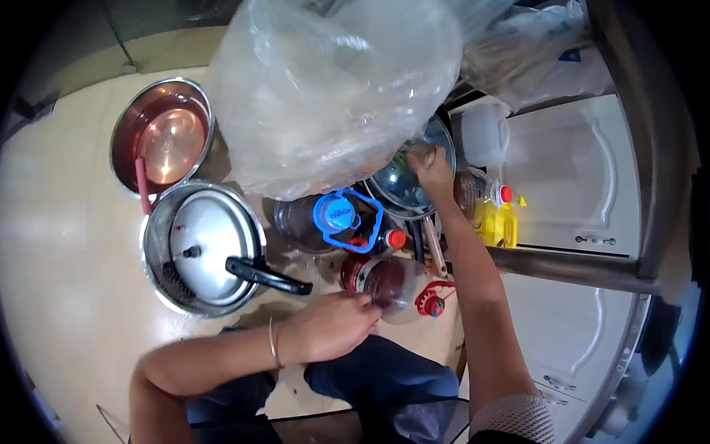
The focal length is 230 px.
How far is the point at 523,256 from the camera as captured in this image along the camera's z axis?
343 millimetres

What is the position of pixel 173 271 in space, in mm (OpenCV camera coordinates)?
(-468, 125, 457)

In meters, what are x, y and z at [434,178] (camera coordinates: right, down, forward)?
(0.140, -0.076, 0.392)

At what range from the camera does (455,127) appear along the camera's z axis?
0.73m

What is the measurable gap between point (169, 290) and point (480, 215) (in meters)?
0.87

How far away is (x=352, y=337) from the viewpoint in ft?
0.76

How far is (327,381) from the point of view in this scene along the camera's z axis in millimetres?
513

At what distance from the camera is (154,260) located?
0.39 meters

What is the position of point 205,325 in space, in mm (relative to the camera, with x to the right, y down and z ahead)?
(-434, 299, 528)

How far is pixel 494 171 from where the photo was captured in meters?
0.72

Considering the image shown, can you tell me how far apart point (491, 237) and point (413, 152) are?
404mm

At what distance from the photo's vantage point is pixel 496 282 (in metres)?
0.28

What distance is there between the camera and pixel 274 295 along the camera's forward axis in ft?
1.96

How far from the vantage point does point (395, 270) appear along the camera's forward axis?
0.55 metres
